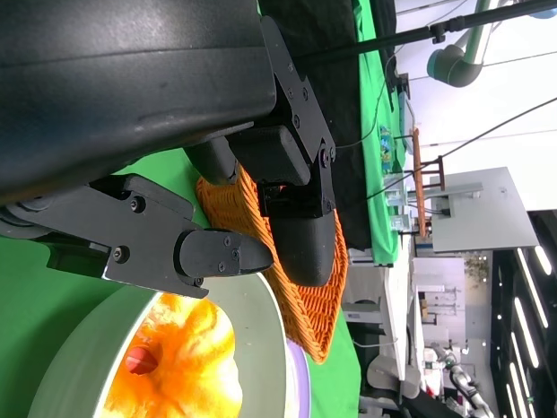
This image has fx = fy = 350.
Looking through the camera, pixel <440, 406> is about 199 cm away.
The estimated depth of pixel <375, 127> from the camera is 98 cm.
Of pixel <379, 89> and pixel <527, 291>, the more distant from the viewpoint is pixel <527, 291>.
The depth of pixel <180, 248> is 10 cm.
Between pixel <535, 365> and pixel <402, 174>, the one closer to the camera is pixel <402, 174>.
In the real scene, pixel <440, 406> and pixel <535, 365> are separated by 434 cm, point to point.
